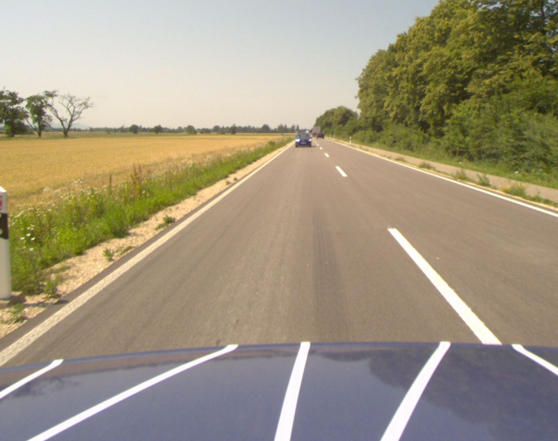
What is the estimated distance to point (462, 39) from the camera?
28.0 meters

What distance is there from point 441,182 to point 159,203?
8.88 metres

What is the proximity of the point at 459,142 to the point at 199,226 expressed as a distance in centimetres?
2186

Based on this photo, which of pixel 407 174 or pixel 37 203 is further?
pixel 407 174

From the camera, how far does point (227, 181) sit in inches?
620

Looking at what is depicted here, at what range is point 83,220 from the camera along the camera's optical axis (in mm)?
8771

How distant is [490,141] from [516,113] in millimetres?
2375

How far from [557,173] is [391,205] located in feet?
31.5

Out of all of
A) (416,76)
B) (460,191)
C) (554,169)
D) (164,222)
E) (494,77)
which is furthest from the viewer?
(416,76)

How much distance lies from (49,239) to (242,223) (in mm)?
3223

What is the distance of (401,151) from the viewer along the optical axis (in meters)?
35.2

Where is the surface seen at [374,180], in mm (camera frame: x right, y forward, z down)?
(3316, 13915, -1372)

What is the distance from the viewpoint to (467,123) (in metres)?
22.7

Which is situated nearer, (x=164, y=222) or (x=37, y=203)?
(x=164, y=222)

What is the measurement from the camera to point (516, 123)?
17034 mm

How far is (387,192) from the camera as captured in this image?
11.2 meters

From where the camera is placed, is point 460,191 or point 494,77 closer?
point 460,191

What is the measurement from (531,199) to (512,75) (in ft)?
49.3

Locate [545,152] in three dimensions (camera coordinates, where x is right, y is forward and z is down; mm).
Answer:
(10514, 15356, -2590)

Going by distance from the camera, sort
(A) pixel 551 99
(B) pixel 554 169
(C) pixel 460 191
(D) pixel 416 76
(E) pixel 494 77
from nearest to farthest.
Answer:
1. (C) pixel 460 191
2. (B) pixel 554 169
3. (A) pixel 551 99
4. (E) pixel 494 77
5. (D) pixel 416 76

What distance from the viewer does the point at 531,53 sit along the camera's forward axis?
73.7 ft

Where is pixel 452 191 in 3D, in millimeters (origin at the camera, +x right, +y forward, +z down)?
(4905, 11318, -785)

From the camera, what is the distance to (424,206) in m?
9.15
